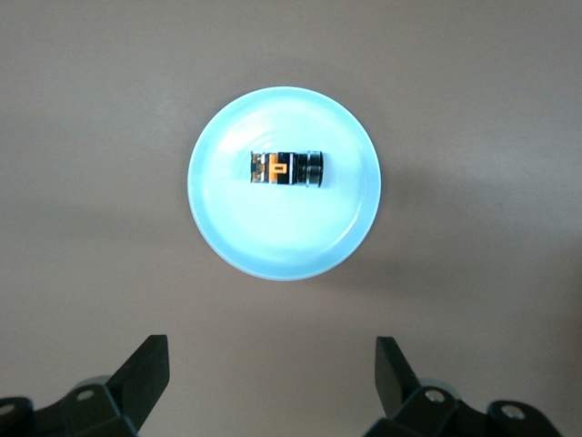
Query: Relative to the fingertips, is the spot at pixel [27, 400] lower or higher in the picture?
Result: lower
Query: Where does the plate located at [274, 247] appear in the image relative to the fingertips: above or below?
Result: above
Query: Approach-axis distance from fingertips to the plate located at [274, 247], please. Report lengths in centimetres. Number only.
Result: 19.9
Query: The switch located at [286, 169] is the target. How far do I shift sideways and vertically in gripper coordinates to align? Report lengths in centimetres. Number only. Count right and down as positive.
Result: (0.4, -9.6)
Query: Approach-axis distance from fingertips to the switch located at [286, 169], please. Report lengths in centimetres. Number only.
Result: 16.3
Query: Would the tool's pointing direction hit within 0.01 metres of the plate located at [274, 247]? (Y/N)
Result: N
